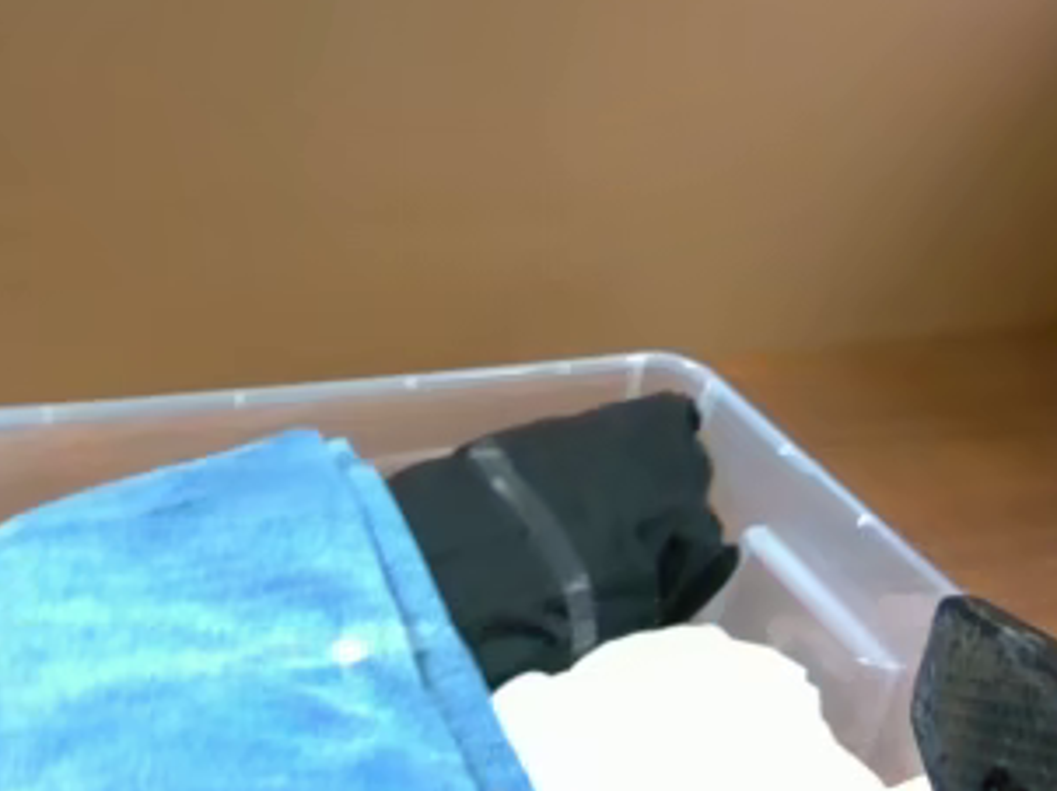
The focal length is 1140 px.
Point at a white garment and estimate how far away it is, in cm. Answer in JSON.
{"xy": [691, 768], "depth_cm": 38.7}
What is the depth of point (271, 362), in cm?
70.9
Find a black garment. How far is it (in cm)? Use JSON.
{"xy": [610, 523], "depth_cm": 46.8}
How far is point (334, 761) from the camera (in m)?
0.344
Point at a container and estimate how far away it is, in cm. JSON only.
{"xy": [838, 593], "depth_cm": 46.1}
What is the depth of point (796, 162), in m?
0.791
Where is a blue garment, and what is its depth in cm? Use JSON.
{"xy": [222, 719], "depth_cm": 35.1}
